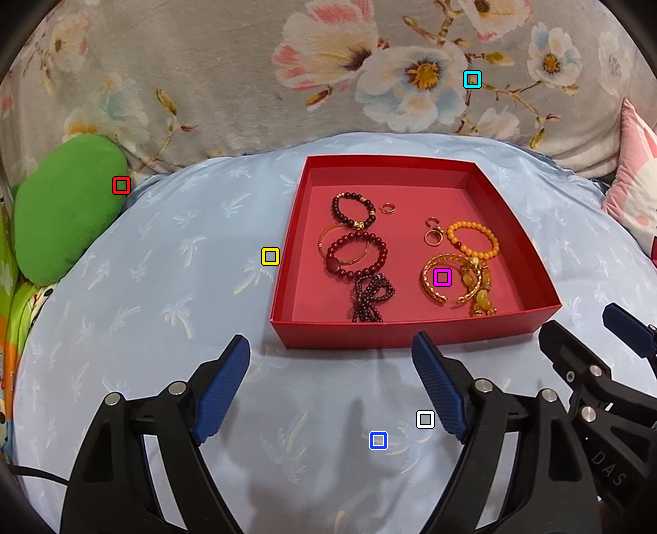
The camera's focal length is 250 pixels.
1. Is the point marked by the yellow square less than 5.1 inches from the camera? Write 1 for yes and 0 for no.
0
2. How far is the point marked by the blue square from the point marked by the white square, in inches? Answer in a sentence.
It comes to 1.5 inches.
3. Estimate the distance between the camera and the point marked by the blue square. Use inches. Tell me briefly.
Around 5.6 inches.
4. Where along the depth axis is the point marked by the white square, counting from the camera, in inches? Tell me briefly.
5.9 inches, roughly.
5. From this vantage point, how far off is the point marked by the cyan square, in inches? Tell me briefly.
Somewhere near 12.6 inches.
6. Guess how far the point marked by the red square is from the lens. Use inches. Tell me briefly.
14.9 inches or so.
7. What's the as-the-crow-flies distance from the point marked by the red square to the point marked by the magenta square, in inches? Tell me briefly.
~23.4 inches
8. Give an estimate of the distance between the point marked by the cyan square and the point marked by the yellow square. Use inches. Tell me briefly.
19.0 inches or so.
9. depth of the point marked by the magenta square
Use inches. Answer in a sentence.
It's 9.2 inches away.
